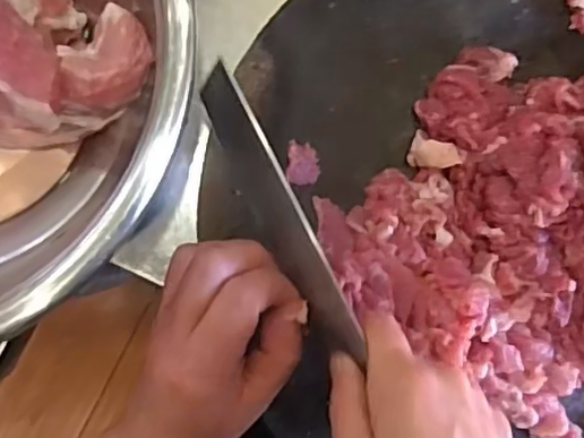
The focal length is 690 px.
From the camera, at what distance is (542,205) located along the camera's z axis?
33.5 centimetres

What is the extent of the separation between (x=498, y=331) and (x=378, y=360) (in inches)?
3.48

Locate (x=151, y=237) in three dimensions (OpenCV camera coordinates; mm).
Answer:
(-79, 9, 412)

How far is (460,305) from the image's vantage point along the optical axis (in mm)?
346

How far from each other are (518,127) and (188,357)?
19.7 centimetres

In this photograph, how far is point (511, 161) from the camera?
0.344 m

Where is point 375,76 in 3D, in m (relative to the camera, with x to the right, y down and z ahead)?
(0.048, -0.080, 0.380)

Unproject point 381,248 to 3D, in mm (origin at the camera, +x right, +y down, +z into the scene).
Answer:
(49, 15, 361)

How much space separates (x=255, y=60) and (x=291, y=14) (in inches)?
1.31

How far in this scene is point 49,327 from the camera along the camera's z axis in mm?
1120

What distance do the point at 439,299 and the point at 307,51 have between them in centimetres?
15.2

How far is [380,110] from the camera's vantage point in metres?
0.380

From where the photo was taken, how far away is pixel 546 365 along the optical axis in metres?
0.359

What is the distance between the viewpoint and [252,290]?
1.063 ft

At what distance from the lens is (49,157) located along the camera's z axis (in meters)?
0.446

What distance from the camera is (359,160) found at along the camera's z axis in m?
0.381
